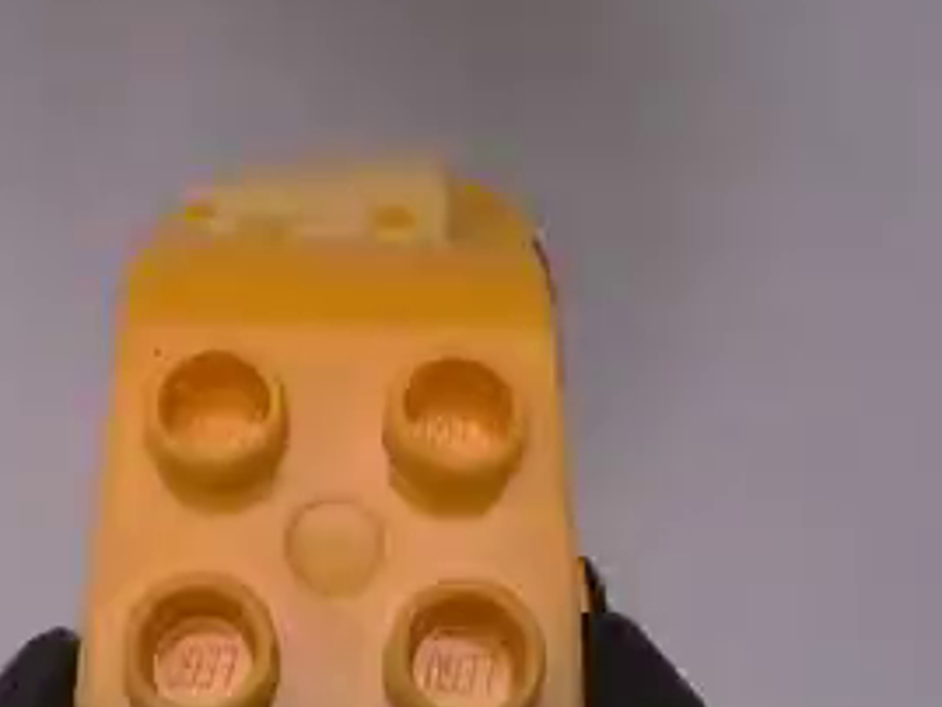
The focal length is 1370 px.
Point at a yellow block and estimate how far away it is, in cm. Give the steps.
Position in the image: (341, 551)
Edges: (89, 598), (579, 598)
Size in the image = 579 - 89 = 490 px
Actual size ≈ 3.2 cm
Distance = focal length * actual size / size in the image = 1370 * 3.2 / 490 = 8.9 cm
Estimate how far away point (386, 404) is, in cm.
9.3
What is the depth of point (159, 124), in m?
0.240
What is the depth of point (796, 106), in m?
0.235
